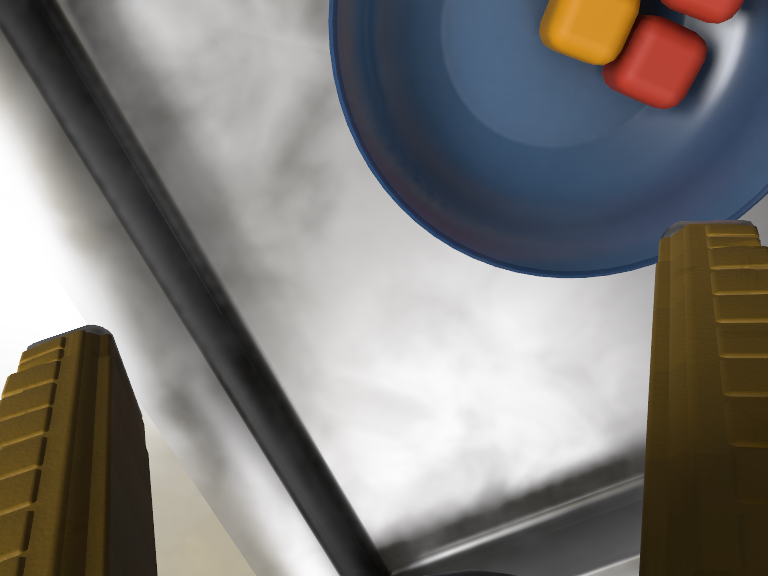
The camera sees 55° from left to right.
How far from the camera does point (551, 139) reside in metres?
0.31

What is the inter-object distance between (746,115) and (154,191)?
24.6 centimetres

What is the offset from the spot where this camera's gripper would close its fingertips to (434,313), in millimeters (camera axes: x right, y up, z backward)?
(23, -3, -177)

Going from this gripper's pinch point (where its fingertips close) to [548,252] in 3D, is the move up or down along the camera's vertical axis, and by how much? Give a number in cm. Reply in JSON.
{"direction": "up", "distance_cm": 2.3}

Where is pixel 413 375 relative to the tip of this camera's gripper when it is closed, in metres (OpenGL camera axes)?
(0.014, -0.033, -0.189)

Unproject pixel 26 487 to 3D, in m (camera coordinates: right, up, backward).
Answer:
(-0.052, -0.029, -0.106)

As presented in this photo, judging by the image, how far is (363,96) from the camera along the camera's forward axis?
0.886 feet

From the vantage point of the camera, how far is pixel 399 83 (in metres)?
0.29

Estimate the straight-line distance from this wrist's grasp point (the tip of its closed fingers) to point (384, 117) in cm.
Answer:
13.7

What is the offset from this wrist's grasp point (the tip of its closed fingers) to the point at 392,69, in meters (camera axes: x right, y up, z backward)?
(0.003, 0.096, -0.120)

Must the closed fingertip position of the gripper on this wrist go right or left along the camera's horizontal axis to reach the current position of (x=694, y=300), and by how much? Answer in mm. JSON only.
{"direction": "right", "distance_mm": 51}

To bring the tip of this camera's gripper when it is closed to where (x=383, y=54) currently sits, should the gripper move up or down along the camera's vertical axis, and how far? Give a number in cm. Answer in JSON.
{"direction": "up", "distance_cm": 10.0}

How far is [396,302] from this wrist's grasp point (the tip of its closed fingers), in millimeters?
176

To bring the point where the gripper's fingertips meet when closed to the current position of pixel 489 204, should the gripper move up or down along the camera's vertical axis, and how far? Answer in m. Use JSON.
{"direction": "up", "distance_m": 0.044}

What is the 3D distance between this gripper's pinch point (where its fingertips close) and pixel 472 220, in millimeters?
132

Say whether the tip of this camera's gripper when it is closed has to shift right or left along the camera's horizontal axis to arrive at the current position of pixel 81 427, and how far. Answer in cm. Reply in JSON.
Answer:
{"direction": "left", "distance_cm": 5.2}

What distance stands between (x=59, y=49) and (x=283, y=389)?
18.0cm

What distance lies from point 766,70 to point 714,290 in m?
0.20

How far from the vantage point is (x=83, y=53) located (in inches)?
11.98

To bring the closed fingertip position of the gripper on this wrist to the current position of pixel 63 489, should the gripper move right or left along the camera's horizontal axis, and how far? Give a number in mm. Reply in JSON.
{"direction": "left", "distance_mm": 47}
